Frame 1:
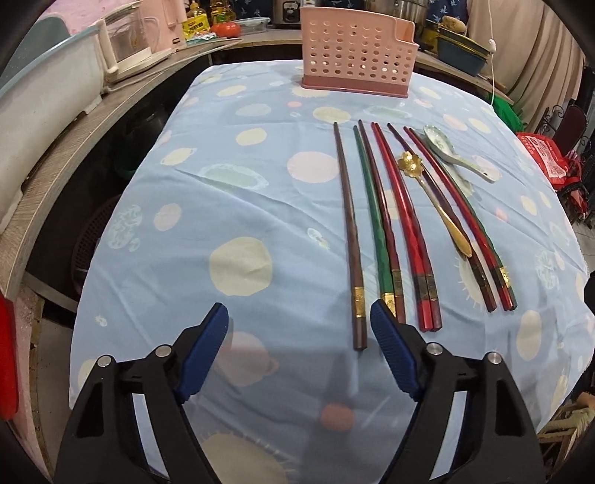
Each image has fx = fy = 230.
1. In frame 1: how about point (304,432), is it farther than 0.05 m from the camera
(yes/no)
Yes.
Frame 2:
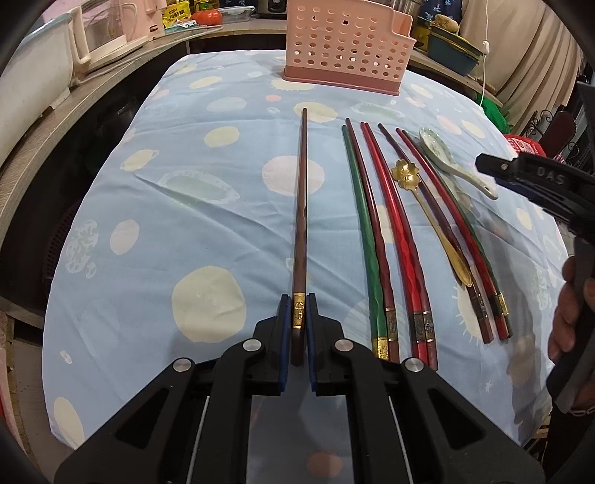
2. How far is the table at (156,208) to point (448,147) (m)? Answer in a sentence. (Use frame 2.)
Measured in 3D, the distance from the table at (156,208) to point (448,147) is 0.32 m.
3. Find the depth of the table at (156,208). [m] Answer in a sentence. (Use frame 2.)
The table at (156,208) sits 0.15 m from the camera.
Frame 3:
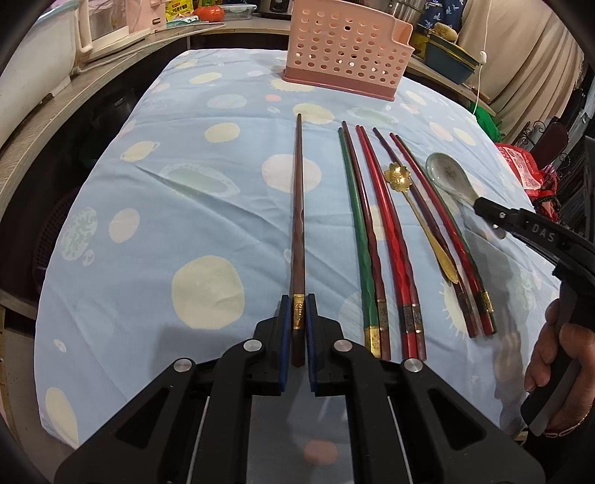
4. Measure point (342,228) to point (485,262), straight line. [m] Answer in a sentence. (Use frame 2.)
A straight line from point (342,228) to point (485,262) would be 0.13 m long.
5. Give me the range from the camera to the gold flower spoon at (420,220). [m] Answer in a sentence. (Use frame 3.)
The distance between the lens and the gold flower spoon at (420,220) is 0.18 m.
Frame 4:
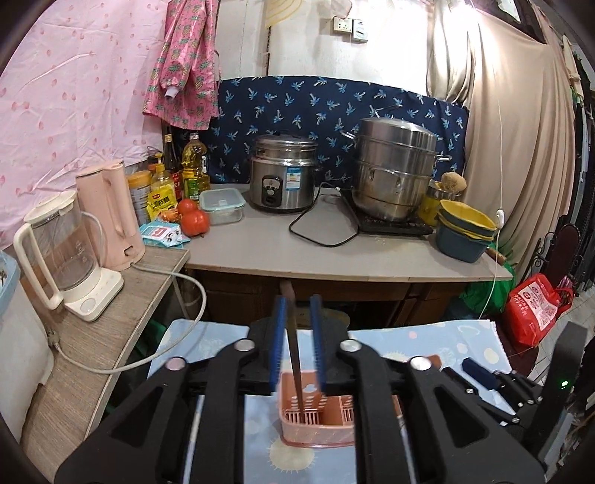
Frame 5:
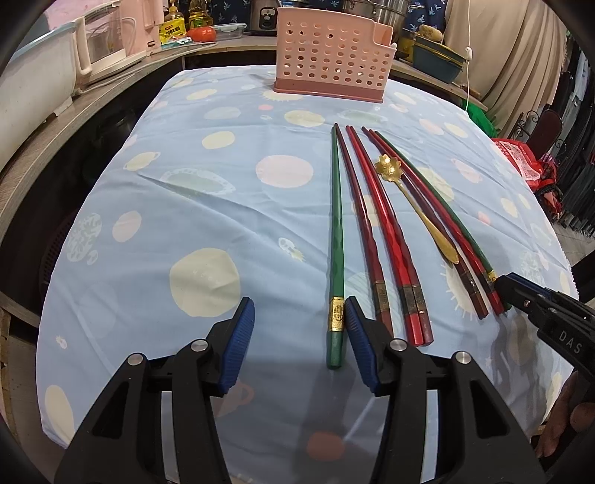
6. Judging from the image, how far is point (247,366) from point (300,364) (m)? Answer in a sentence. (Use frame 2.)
distance from point (247,366) to point (300,364) is roughly 0.05 m
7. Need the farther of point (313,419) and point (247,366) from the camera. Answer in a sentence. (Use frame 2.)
Comparing point (313,419) with point (247,366), the object at greater depth is point (313,419).
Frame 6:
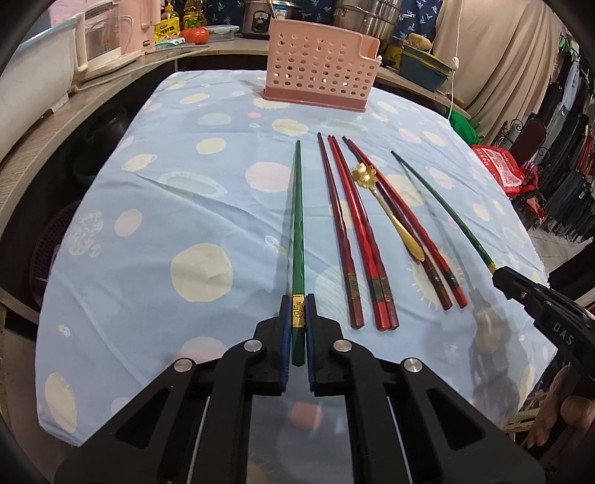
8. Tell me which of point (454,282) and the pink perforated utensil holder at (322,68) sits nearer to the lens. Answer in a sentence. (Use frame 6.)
Of point (454,282) and the pink perforated utensil holder at (322,68), the shallower in depth is point (454,282).
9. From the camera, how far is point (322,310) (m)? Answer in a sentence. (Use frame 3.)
Along the camera's viewing axis, point (322,310) is 0.13 m out.
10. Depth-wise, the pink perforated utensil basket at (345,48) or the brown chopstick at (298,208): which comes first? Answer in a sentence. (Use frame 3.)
The pink perforated utensil basket at (345,48) and the brown chopstick at (298,208) differ in depth, and the closer of them is the brown chopstick.
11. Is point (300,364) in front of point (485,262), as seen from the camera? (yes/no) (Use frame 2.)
Yes.
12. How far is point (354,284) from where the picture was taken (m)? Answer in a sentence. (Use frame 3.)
Point (354,284) appears at a camera distance of 0.14 m.
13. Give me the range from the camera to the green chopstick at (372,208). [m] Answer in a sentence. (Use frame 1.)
The green chopstick at (372,208) is at a depth of 0.18 m.
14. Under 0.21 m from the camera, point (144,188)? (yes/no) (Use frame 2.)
Yes.
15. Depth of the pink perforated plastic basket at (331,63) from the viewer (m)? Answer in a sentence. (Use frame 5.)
In camera coordinates, the pink perforated plastic basket at (331,63) has a depth of 0.26 m.
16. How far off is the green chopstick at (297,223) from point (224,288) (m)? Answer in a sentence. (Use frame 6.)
Going straight from point (224,288) to the green chopstick at (297,223) covers 0.07 m.
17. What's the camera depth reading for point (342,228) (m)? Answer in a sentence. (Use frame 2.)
The range from the camera to point (342,228) is 0.15 m.
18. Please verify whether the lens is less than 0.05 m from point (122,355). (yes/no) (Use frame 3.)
No.
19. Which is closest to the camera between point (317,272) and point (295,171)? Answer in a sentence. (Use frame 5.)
Of point (317,272) and point (295,171), nearest the camera position is point (317,272).
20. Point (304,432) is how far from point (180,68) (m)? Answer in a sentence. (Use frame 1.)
The vector from point (180,68) to point (304,432) has a length of 0.60 m.
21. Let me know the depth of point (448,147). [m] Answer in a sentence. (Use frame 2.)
From the lens, point (448,147) is about 0.22 m away.
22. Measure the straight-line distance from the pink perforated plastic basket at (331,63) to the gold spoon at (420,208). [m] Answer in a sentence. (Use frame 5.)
The pink perforated plastic basket at (331,63) and the gold spoon at (420,208) are 0.26 m apart.
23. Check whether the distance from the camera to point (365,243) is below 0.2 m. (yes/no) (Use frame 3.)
Yes.
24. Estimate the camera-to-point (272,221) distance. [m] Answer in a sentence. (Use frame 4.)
Point (272,221) has a depth from the camera of 0.75 m.
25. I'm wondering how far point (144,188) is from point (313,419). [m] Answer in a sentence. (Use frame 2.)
In the real scene, point (313,419) and point (144,188) are separated by 0.21 m, point to point.
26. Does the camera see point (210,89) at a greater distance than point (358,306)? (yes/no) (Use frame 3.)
Yes.
